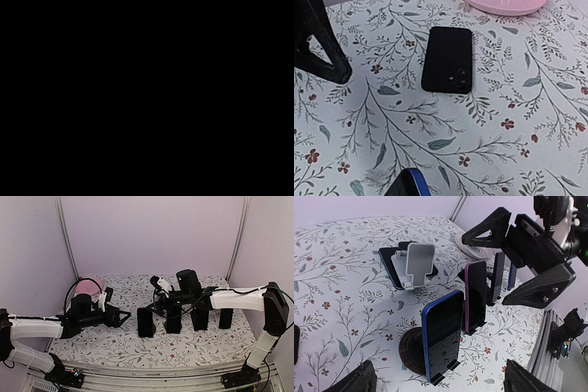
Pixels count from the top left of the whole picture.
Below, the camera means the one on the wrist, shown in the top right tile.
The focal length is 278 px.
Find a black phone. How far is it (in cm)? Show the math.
Pixel: (448, 58)
Edge pixels: (425, 58), (473, 61)
Size in the image = √((473 - 425)² + (61 - 58)²) = 48 px
Physical size ≈ 7.2 cm
Depth = focal length · physical size / size in the image = 278 · 7.2 / 48 = 41.7 cm
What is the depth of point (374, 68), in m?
0.410
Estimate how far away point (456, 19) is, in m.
0.495
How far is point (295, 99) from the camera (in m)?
0.368
